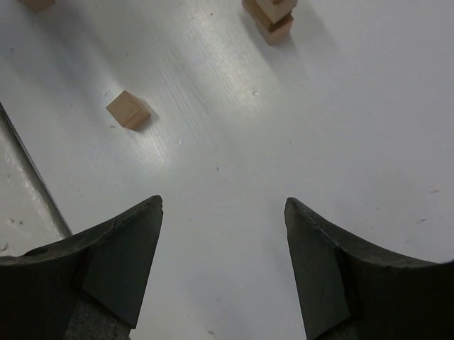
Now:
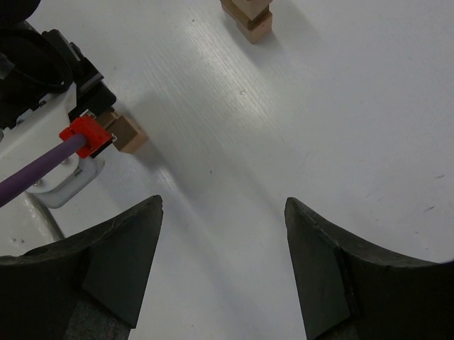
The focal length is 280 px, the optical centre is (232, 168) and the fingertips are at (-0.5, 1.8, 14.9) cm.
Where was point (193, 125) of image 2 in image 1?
[203, 120]
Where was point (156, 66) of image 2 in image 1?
[170, 57]
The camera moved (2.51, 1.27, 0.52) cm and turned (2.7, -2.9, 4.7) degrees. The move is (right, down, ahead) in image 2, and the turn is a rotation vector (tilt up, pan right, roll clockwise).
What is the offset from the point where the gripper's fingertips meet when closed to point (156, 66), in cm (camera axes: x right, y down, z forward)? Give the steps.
Same point in image 1: (170, 57)
Lens distortion: small
Corrected for the turn = (170, 57) rotated by (-2.7, 2.9, -4.7) degrees = (178, 78)
Parallax in x = 178 - 156 = 22 px
Pixels from centre = 178 - 232 = -54 px
Depth = (focal length * move right - pixels from centre * move ahead) / parallax = (280 * 2.51 - (-54) * 0.52) / 22 = (702.8 - (-28.08)) / 22 = 730.88 / 22 = 33.2 cm
Right of the camera = (x - centre x) * depth / focal length = (156 - 232) * 33.2 / 280 = -9.0 cm
Down from the camera = (y - centre y) * depth / focal length = (66 - 168) * 33.2 / 280 = -12.1 cm
Offset = (right, down, depth) - fingertips = (-9.0, -12.1, 33.2) - (-0.5, 1.8, 14.9) = (-8.5, -13.9, 18.3) cm
Is that point where the fingertips would close? no
